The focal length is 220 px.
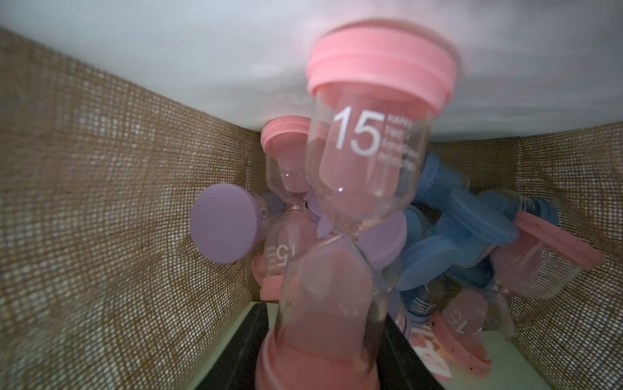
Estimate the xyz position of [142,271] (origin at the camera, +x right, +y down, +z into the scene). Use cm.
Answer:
(-8.4, 3.6, 10.6)

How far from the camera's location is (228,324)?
16.2 cm

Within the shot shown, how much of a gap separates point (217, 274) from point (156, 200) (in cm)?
6.8

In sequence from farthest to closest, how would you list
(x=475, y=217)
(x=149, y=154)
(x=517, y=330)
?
(x=517, y=330)
(x=475, y=217)
(x=149, y=154)

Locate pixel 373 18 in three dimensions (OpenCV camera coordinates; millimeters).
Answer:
(11, -31, 42)

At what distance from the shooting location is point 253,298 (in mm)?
197

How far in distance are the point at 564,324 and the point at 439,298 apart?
0.072m

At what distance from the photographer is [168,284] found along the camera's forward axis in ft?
0.394

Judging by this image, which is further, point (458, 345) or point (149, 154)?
point (458, 345)

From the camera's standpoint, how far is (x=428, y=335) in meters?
0.155

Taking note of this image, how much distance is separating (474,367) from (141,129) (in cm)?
21.6

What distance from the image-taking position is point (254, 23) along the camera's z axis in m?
0.043

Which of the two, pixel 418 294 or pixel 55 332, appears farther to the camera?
pixel 418 294

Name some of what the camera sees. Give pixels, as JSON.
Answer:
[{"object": "hourglass", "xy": [367, 162]}]

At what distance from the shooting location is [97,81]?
0.228ft

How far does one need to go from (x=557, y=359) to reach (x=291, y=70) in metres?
0.220

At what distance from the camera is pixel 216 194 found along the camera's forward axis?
0.386 ft

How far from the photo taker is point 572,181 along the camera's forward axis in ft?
0.458
